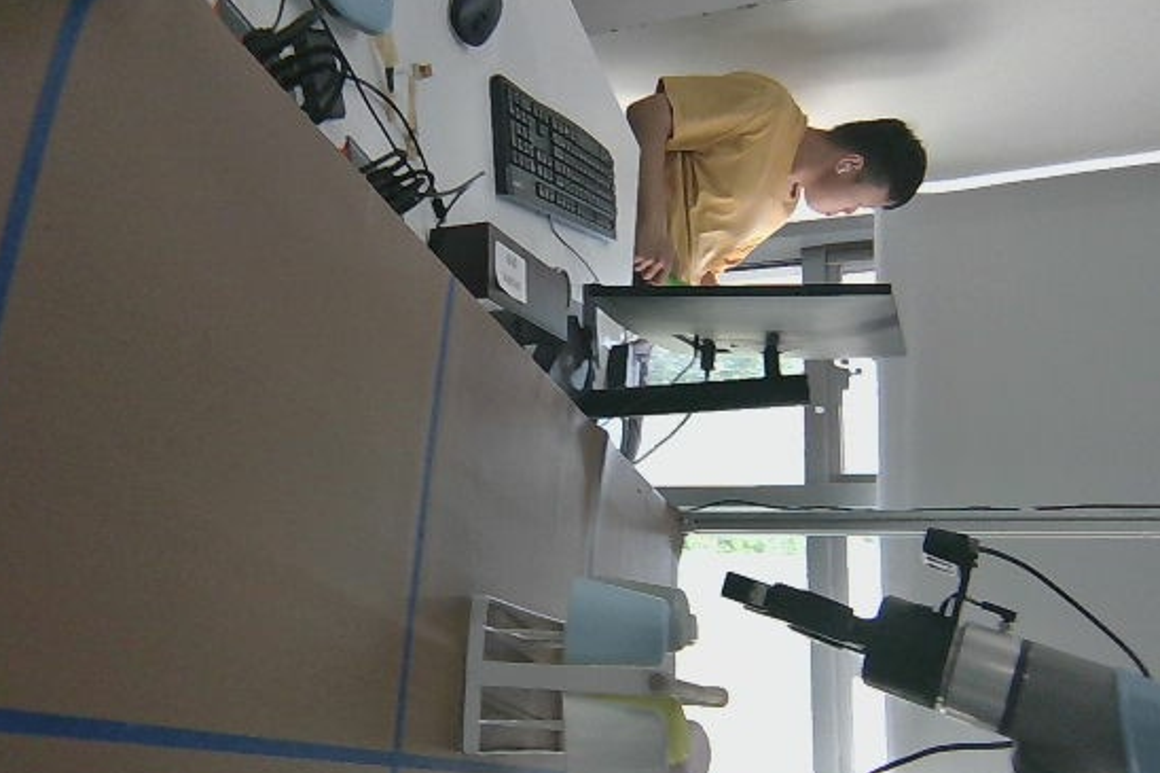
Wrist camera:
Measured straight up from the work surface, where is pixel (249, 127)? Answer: Its height is 0.000 meters.
